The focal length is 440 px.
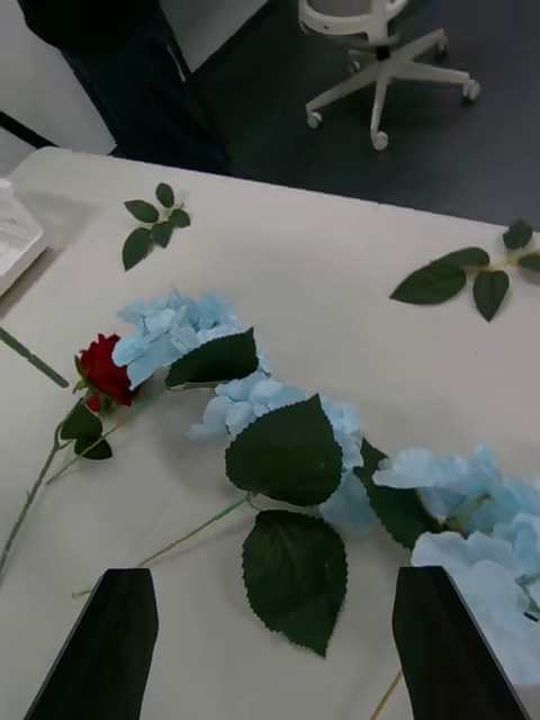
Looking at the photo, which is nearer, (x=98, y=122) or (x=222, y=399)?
(x=222, y=399)

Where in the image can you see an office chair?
(383, 45)

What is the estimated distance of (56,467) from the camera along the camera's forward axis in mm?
507

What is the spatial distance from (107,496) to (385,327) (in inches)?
13.36

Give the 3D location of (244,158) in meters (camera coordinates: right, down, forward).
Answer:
(-0.092, -0.951, 2.057)

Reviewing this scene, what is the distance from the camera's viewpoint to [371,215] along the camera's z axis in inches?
21.51

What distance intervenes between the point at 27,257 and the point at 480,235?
66.6 centimetres

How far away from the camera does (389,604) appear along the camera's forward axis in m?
0.330

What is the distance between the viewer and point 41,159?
38.99 inches

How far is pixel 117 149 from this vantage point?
8.146 feet

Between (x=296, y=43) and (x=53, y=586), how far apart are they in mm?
2920

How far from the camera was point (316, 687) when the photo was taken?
0.318 metres

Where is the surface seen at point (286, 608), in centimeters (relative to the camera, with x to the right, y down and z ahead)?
(1.7, 18.8, 33.5)

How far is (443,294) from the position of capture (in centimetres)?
45.0

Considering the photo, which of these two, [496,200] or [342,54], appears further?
[342,54]

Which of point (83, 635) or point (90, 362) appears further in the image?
point (90, 362)

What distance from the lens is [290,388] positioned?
0.363 metres

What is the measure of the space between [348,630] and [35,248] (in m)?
0.704
